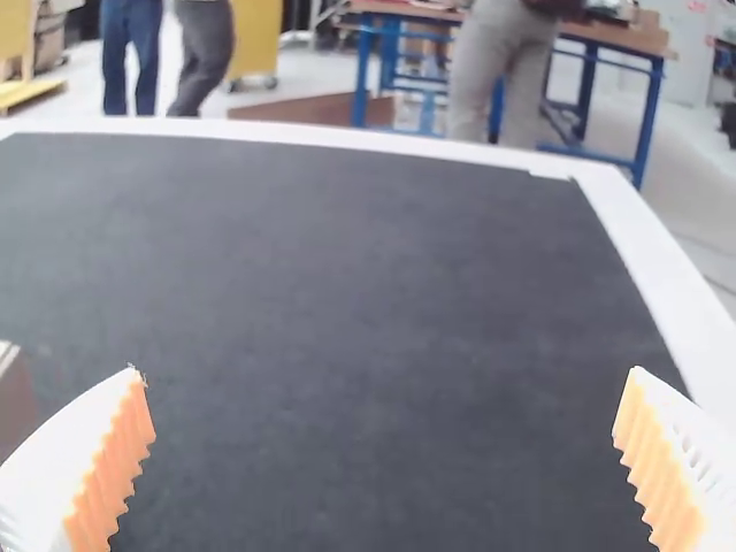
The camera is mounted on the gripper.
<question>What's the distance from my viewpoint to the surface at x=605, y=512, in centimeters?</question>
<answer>I'd estimate 34.5 centimeters.</answer>
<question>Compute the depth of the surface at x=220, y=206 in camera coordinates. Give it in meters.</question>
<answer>It's roughly 0.721 meters from the lens.</answer>
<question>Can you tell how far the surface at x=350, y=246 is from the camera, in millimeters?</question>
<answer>650 millimeters or so.</answer>
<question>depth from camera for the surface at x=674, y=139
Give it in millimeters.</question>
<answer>Somewhere near 4808 millimeters.</answer>
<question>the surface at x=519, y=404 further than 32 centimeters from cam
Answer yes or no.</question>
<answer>yes</answer>
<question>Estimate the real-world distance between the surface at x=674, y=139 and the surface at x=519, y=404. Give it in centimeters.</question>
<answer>Looks like 521.5 centimeters.</answer>
